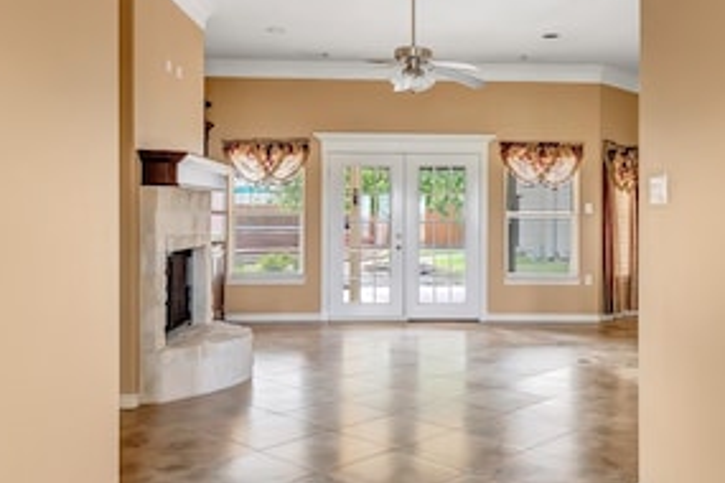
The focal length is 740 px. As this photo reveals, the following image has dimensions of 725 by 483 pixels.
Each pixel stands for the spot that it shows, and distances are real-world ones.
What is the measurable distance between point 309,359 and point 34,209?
4.36 meters

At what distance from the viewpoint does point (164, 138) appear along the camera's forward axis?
5.39m

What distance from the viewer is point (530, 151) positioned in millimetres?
8334

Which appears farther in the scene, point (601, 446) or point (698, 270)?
point (601, 446)

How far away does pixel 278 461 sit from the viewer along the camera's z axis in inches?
148

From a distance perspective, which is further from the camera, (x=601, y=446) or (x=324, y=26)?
(x=324, y=26)

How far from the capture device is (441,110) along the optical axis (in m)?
8.43

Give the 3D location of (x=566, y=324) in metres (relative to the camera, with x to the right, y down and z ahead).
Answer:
(2.34, 0.92, 8.29)

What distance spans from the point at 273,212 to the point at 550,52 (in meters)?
3.59

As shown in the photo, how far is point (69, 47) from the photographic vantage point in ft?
7.85

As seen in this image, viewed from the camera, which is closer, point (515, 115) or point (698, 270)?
point (698, 270)

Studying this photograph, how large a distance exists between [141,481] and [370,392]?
1983 millimetres

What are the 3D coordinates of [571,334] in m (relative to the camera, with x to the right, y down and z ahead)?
(2.21, 0.96, 7.65)

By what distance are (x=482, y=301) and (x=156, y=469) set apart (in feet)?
17.8

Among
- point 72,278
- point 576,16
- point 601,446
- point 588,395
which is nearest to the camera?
point 72,278

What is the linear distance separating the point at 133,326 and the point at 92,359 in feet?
7.75

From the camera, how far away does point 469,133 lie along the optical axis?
27.6ft

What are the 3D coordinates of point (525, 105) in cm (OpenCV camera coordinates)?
(193, -161, 843)

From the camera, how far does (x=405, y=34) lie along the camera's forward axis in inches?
277

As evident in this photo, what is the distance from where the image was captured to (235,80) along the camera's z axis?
843 cm

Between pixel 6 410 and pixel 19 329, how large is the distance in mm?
215

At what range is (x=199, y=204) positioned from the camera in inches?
230

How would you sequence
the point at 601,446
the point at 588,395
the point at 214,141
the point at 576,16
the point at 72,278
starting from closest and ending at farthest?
the point at 72,278 → the point at 601,446 → the point at 588,395 → the point at 576,16 → the point at 214,141
